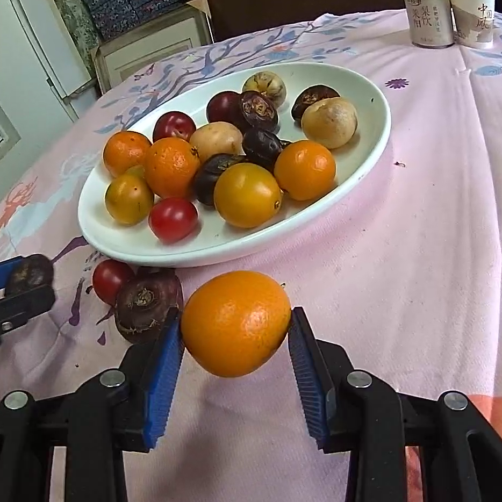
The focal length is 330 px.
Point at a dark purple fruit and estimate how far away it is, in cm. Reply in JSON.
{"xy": [209, 168], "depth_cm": 22.4}
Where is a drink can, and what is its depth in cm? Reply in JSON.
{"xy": [428, 4], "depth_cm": 29.2}
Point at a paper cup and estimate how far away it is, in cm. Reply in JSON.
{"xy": [472, 4], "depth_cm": 25.5}
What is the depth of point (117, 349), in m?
0.181
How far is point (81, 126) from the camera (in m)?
0.534
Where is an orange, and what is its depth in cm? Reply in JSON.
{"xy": [236, 316], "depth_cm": 11.0}
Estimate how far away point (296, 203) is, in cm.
19.9
